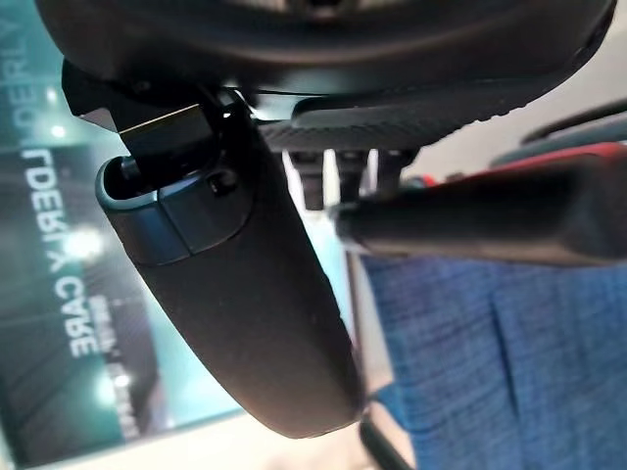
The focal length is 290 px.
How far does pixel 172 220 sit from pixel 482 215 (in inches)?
2.64

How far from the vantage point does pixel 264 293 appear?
66 mm

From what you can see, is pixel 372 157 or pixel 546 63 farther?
pixel 372 157

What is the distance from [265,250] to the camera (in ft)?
0.204

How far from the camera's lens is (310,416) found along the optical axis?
8.6 centimetres

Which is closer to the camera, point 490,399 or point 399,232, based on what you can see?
point 399,232

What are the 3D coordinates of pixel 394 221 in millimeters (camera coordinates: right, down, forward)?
(27, -8, 98)

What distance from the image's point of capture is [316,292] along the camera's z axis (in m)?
0.072

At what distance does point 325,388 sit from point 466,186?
2.59 inches

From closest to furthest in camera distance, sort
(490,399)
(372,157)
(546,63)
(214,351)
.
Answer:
(546,63)
(214,351)
(372,157)
(490,399)

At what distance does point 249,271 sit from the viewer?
0.063 m

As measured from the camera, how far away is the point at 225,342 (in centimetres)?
7.1

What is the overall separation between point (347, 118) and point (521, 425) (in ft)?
0.980

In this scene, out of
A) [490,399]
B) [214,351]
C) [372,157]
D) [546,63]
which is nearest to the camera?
[546,63]

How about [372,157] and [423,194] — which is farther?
[372,157]

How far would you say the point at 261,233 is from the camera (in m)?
0.061

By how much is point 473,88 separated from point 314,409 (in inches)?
3.38

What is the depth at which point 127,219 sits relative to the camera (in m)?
0.056

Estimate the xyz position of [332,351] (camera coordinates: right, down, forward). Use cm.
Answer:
(0.5, 2.8, 7.8)

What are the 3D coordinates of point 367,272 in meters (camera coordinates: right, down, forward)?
(0.040, 0.021, 0.219)

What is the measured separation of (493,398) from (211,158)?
0.916ft

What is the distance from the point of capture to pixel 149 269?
61 millimetres

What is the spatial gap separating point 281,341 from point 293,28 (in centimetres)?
6.3
